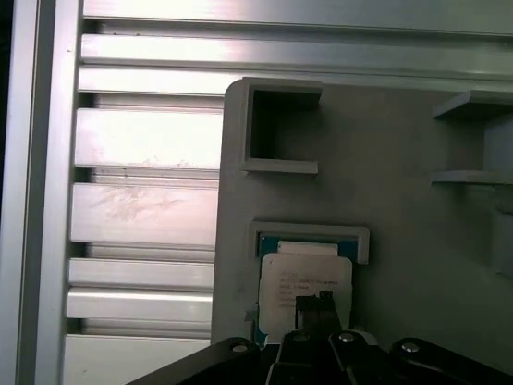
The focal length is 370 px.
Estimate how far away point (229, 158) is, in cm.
18.8
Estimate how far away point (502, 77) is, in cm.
19.8
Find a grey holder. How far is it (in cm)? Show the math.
Position in the image: (506, 142)
Edge pixels: (487, 183), (490, 92)
Size in pixels = √((490 − 487)² + (183 − 92)²) = 91 px
True size ≈ 3.8 cm
Depth = focal length × true size / size in pixels = 370 × 3.8 / 91 = 15.5 cm
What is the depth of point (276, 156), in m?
0.19
